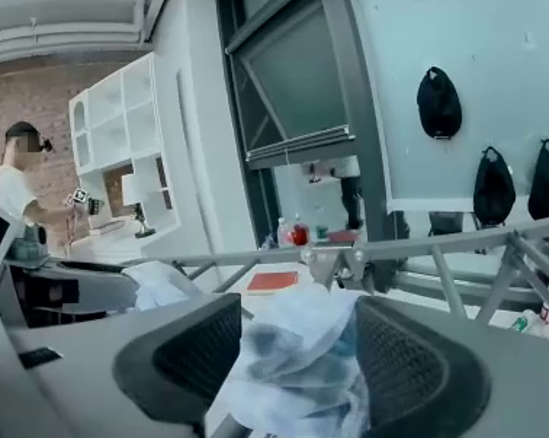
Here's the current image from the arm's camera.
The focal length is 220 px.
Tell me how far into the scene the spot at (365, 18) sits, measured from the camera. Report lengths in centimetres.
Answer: 63.2cm
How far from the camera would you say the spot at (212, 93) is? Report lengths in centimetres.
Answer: 127.7cm
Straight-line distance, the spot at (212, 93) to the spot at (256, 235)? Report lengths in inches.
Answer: 40.1in
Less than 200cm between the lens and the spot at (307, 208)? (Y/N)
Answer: Y
